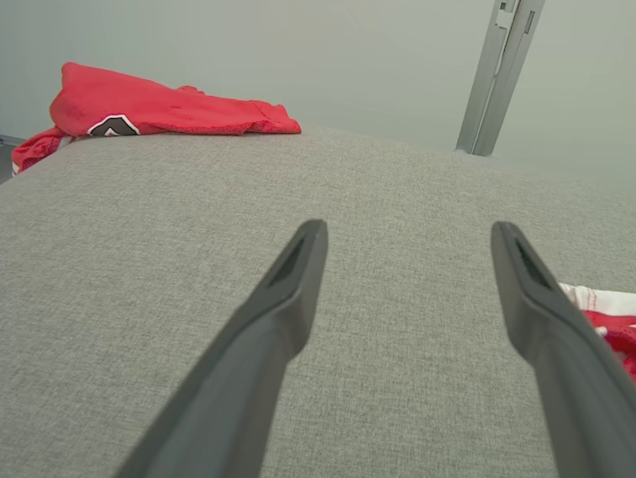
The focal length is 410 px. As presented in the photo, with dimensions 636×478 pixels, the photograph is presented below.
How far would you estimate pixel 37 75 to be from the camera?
0.870 meters

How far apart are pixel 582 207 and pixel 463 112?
0.407 meters

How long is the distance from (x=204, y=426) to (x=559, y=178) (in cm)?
45.7

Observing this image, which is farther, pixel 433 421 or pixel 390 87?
pixel 390 87

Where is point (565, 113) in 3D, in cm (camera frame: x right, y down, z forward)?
(44.1, -22.6, 65.9)

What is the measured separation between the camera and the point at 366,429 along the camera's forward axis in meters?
0.195

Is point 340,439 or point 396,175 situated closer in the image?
point 340,439

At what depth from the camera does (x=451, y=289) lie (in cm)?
25.8

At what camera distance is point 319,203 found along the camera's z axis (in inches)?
12.88

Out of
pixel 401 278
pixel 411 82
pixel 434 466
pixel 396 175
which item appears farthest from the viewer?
pixel 411 82

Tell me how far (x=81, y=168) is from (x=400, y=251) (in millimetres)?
271

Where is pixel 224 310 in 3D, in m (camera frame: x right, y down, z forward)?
(-0.050, 0.039, 0.244)

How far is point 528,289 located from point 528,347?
0.037 feet

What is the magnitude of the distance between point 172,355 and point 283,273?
15.4cm

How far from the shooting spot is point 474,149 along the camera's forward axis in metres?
0.742

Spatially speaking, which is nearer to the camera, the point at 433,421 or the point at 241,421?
the point at 241,421

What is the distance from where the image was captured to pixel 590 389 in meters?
0.057

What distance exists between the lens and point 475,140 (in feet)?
2.407

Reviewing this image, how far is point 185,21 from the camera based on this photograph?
73.8 centimetres

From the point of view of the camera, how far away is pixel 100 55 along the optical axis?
2.670 feet

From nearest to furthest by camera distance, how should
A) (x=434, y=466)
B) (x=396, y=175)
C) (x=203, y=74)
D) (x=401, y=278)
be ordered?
(x=434, y=466) → (x=401, y=278) → (x=396, y=175) → (x=203, y=74)

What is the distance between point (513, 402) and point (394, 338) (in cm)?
7.0

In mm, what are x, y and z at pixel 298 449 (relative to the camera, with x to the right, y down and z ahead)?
(-8, 92, 190)
